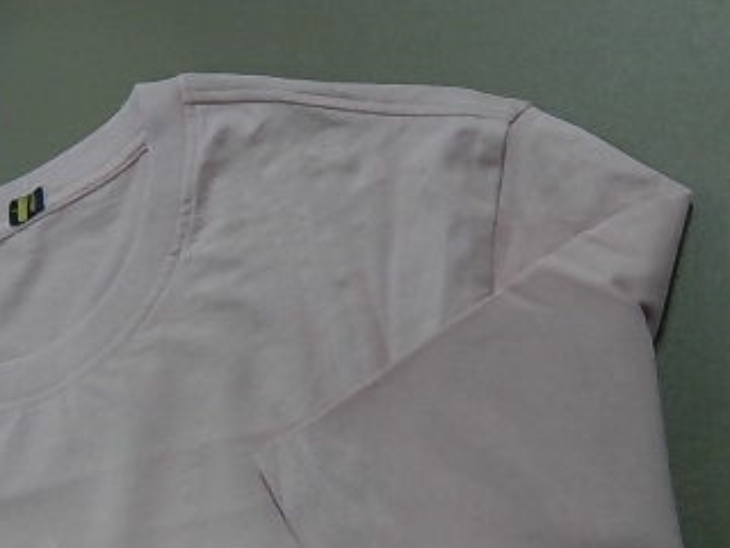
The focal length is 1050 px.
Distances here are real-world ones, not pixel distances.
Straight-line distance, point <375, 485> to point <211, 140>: 14.4 cm.
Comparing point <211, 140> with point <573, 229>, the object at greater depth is point <211, 140>.
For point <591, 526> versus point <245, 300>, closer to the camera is point <591, 526>.
